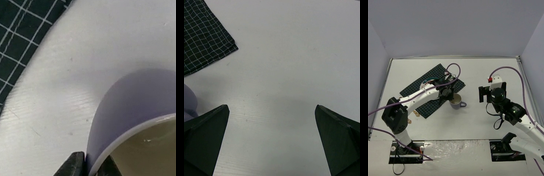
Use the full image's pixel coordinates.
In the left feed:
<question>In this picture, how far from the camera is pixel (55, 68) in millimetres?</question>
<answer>around 228 mm</answer>
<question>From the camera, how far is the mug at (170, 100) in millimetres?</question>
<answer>around 125 mm</answer>
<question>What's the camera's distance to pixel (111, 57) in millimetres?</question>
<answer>around 227 mm</answer>
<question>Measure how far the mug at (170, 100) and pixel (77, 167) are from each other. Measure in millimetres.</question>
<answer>around 47 mm</answer>
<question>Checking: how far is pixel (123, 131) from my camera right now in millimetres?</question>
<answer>around 113 mm</answer>
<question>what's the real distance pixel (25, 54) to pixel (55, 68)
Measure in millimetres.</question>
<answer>around 24 mm</answer>
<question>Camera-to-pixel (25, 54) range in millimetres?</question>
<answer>around 216 mm</answer>
